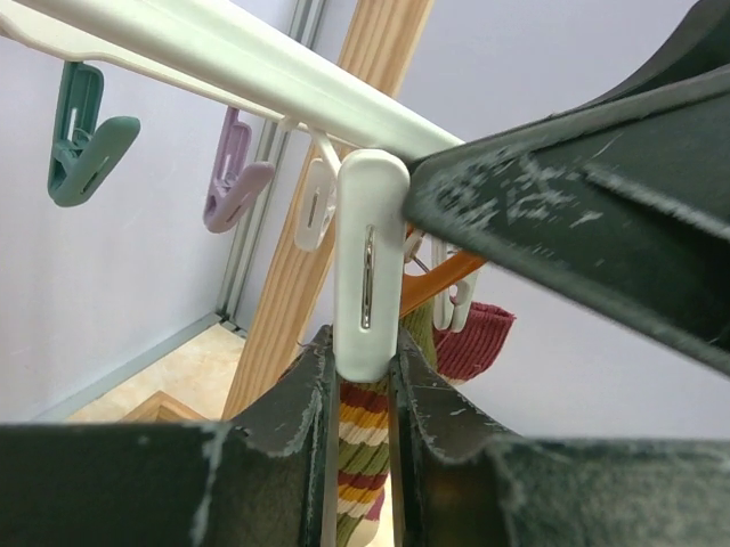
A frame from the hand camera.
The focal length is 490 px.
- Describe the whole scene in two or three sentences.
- A close-up view shows a white plastic rack with several hanging clips, including green, purple and white ones. Dark gripper fingers are close to the camera, and a striped knitted item hangs behind the white clip in the middle. A light wooden post and pale walls or panels are in the background.
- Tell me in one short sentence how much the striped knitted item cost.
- I can't tell its price from the photo.
- I wonder if the spot at pixel (639,30) is further away from the camera than the white plastic clip seen at (372,262).
- Yep.
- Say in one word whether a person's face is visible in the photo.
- No
- If I drew a straight line from the white plastic clip seen at (372,262) to the spot at pixel (455,67), how long would it be in millimetres?
- 603 millimeters.
